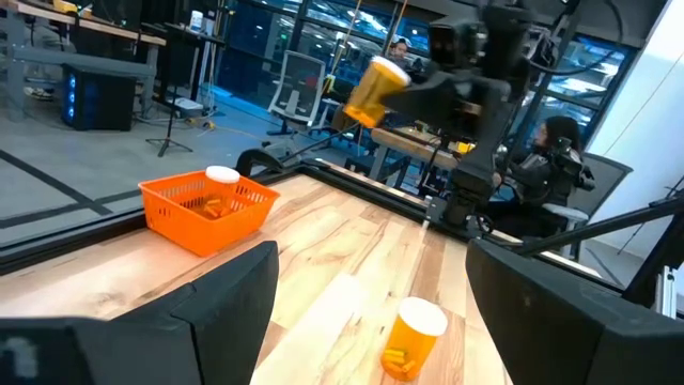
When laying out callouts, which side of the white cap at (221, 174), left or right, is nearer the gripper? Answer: right
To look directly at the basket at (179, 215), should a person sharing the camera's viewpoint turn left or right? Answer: left
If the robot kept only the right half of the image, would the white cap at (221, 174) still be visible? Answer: no
